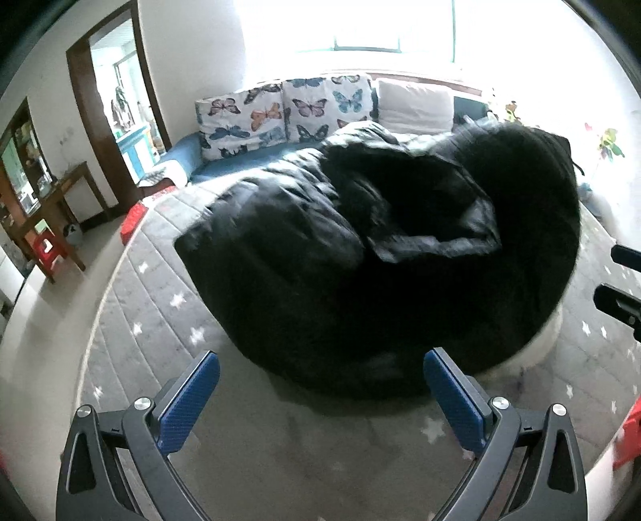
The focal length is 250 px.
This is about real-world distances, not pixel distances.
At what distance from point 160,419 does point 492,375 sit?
11.00 inches

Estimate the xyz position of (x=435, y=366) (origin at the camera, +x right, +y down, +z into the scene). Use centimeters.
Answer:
(5.2, 4.0, 9.6)

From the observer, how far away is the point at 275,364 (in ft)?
0.566

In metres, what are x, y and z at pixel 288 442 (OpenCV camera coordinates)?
(-0.027, 0.151, 0.186)

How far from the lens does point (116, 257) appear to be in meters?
1.578

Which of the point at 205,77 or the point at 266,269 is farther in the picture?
the point at 205,77

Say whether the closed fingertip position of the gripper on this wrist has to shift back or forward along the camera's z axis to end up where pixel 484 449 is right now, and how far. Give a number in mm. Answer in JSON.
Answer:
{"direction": "back", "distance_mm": 86}

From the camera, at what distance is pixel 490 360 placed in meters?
0.156

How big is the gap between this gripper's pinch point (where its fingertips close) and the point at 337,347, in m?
0.043

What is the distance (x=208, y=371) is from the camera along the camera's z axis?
0.099 metres

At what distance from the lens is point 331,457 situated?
0.569 ft

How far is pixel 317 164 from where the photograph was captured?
24.6 centimetres

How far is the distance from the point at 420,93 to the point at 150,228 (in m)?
1.891

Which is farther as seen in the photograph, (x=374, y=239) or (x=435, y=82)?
(x=435, y=82)

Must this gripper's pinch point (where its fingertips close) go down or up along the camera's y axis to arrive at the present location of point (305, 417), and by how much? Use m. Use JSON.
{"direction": "down", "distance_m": 0.096}

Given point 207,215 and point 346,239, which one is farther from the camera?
point 207,215

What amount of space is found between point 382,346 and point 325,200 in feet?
0.398

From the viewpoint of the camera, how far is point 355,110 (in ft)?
4.718

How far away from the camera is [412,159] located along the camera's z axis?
189 mm

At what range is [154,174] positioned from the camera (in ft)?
3.420

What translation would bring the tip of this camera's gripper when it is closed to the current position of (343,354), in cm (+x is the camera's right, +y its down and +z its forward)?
(1.8, 2.1, 3.7)

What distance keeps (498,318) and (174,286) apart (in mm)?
398

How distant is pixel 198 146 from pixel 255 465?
5.922 ft

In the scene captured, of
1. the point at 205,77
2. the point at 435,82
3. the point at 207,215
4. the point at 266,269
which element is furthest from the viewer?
the point at 435,82

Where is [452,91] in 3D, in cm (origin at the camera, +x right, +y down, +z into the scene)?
(105.2, -143.8, 133.2)

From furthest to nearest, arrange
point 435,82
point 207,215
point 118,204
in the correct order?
1. point 118,204
2. point 435,82
3. point 207,215

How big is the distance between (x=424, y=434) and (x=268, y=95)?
1.851m
